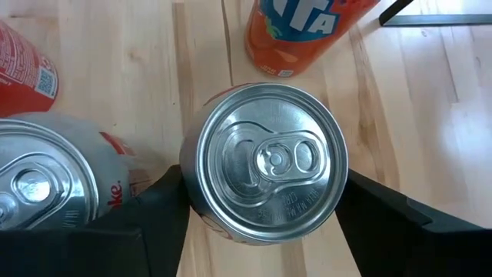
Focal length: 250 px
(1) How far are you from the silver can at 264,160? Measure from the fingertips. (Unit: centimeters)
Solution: I'd put it at 2.8 cm.
